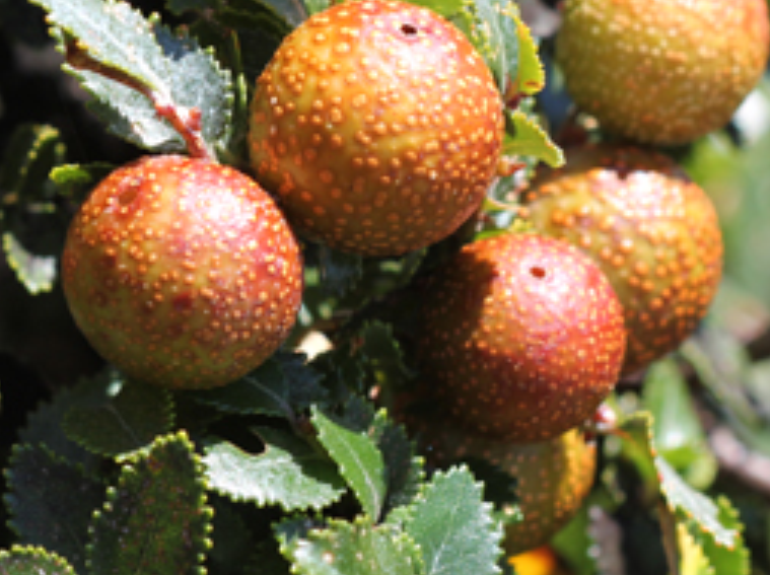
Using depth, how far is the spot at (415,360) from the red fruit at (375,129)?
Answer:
From the spot at (415,360) to the red fruit at (375,129) it is 29 mm.
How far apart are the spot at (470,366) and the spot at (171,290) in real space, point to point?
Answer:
Measured point to point, the spot at (470,366) and the spot at (171,290) are 30 mm apart.
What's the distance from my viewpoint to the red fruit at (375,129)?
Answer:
Measured from the camera, the red fruit at (375,129) is 173 mm away.
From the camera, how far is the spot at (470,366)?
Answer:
The distance between the lens and the spot at (470,366) is 185 mm.
